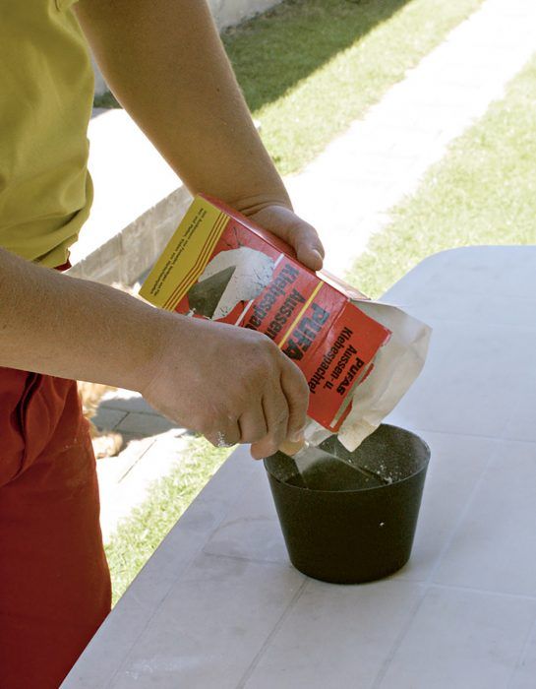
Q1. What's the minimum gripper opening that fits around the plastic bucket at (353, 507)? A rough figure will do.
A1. ~15 cm

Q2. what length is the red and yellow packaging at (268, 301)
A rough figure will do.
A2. ~21 cm

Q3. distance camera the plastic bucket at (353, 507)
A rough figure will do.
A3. ~144 cm

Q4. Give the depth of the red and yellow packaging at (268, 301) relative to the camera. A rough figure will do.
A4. ~146 cm

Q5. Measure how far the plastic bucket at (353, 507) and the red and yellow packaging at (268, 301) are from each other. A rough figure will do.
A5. ~19 cm

